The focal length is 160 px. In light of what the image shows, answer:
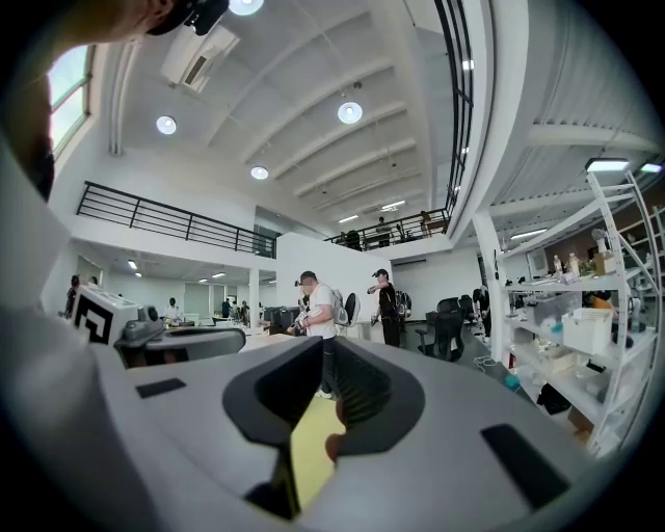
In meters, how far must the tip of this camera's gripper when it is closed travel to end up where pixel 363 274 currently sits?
3.763

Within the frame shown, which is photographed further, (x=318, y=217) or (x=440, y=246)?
(x=318, y=217)

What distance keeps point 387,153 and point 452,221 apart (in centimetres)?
362.8

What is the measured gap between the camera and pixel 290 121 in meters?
3.664

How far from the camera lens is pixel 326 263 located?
439.7cm

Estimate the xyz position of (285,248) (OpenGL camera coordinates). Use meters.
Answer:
(-1.644, 0.372, -5.567)

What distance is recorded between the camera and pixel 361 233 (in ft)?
22.901

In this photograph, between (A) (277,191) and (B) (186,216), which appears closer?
(B) (186,216)

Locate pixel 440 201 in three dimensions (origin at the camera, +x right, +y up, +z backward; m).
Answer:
(5.279, 2.795, -6.397)

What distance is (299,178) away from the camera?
6.418 metres

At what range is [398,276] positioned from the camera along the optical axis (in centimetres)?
567.0

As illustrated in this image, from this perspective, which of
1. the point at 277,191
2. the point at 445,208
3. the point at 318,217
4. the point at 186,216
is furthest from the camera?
the point at 318,217

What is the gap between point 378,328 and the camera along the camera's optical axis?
3.152 metres

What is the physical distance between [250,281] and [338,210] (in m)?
6.034

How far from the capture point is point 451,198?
3640 mm

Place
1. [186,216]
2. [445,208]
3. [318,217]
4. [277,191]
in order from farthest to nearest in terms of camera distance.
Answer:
[318,217] → [277,191] → [445,208] → [186,216]

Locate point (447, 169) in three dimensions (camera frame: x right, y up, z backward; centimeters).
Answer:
(442.8, 338.1, -464.5)

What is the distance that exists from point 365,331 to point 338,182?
6.148 m

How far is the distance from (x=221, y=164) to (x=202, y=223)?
96.76 inches

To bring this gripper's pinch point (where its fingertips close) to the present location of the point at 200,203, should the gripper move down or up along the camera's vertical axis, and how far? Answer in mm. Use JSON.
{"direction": "up", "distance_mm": 1767}

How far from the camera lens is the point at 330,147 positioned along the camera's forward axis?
498.9 cm

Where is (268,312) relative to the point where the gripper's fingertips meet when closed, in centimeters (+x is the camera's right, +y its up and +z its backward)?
(-192.5, -161.3, -446.8)

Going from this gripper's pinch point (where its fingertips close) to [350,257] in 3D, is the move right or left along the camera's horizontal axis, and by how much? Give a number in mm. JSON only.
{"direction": "right", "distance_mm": 536}

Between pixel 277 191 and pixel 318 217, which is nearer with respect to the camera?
pixel 277 191

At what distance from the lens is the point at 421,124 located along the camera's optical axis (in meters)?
3.033

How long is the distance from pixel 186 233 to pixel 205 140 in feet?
10.687

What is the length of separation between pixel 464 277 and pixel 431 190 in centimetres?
350.9
